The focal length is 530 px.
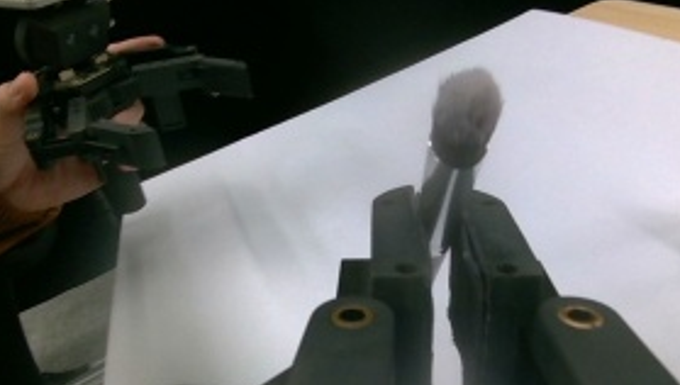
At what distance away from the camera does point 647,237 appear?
269mm

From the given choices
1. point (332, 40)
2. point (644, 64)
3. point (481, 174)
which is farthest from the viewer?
point (332, 40)

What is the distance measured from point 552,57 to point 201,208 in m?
0.351

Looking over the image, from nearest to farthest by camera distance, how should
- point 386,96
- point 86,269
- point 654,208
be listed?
point 654,208 → point 386,96 → point 86,269

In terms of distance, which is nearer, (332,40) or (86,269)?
(332,40)

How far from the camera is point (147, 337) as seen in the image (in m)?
0.356

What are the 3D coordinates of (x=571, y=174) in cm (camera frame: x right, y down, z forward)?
(15.3, -1.2, 33.6)

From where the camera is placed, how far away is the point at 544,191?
0.330 meters

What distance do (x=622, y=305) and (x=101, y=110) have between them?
0.320 meters

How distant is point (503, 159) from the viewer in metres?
0.376

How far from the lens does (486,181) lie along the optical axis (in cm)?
36.4

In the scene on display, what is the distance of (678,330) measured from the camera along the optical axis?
0.725 feet

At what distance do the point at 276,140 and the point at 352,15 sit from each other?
0.440 metres

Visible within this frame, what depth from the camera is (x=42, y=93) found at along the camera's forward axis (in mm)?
336

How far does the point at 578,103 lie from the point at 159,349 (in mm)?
350

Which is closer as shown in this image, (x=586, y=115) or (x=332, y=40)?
(x=586, y=115)

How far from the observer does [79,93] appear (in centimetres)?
34.0

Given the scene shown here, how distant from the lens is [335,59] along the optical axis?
925 millimetres

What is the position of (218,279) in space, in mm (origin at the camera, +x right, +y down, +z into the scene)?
(-85, 61, 381)

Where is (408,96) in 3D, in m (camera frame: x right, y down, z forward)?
(0.069, -0.096, 0.524)

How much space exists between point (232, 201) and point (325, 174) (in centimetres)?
8.6

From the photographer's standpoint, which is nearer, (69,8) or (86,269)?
(69,8)

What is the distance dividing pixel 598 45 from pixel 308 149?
286 millimetres
